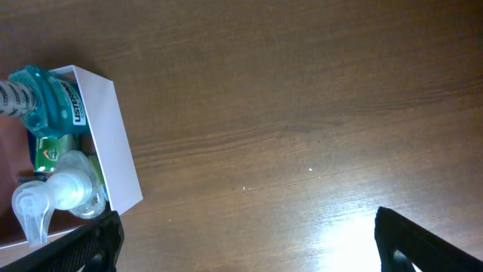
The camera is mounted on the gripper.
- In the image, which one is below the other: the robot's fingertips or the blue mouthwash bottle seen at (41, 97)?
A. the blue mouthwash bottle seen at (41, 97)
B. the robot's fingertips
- B
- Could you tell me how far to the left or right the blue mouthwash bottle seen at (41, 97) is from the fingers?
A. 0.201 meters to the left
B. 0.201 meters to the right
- A
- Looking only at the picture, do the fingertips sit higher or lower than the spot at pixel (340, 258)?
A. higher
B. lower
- A
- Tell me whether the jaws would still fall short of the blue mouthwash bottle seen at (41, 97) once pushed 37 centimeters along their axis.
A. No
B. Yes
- A
